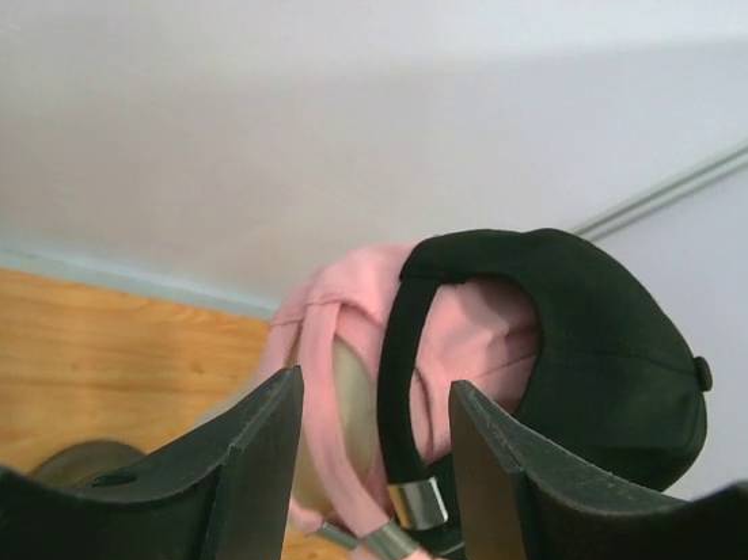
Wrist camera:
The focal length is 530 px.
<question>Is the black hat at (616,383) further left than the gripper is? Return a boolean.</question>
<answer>false</answer>
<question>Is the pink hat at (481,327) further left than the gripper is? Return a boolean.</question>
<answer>false</answer>
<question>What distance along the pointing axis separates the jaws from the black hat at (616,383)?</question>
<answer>3.4 centimeters</answer>
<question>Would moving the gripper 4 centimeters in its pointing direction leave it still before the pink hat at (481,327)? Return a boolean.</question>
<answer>true</answer>
